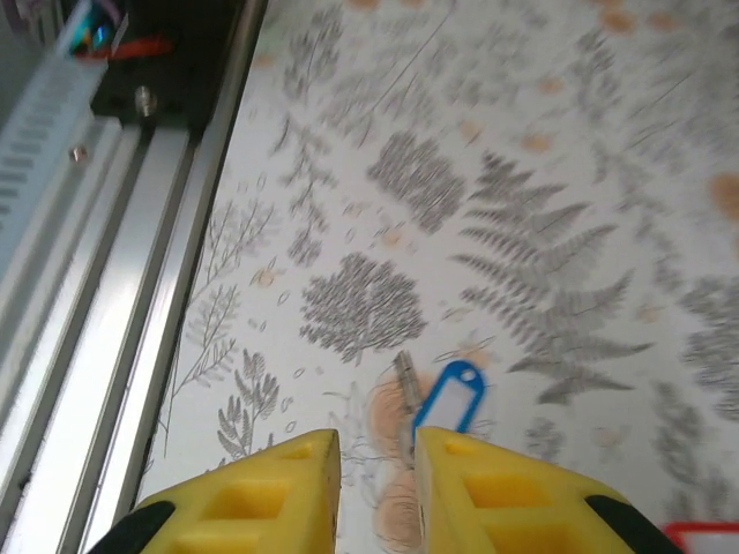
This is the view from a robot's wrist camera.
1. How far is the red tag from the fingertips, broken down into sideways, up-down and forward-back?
Right: 14.3 cm; down: 11.0 cm; forward: 5.7 cm.
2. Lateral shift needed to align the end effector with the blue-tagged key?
Right: 3.6 cm.
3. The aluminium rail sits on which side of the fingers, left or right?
Left.
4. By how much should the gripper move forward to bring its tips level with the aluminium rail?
17.0 cm.
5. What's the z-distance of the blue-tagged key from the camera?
21.1 cm.
